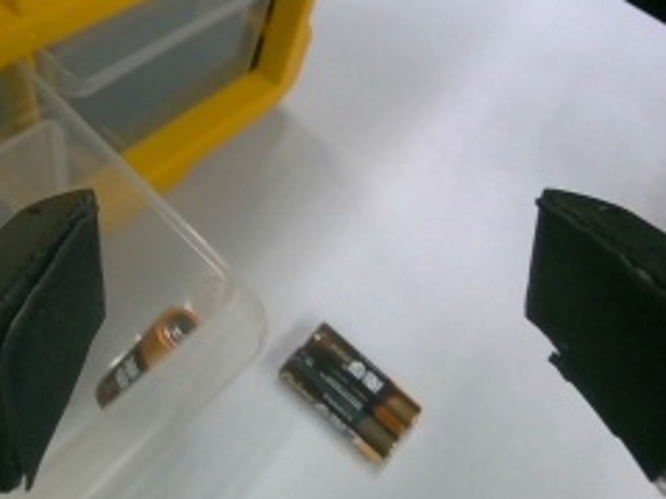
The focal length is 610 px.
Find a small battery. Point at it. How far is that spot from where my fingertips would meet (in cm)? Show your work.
Where the fingertips would meet: at (308, 230), depth ≈ 11.4 cm
Small battery: at (335, 377), depth ≈ 22.7 cm
Forward = object depth - fingertip depth = 22.7 - 11.4 = 11.3 cm
Right of the fingertips ≈ 2.0 cm
Down from the fingertips ≈ 6.3 cm
Distance = sqrt(forward^2 + right^2 + down^2) = sqrt(11.3^2 + 2.0^2 + 6.3^2) = 13.1 cm
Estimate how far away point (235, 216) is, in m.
0.272
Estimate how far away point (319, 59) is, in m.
0.341
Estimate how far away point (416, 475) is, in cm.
22.6
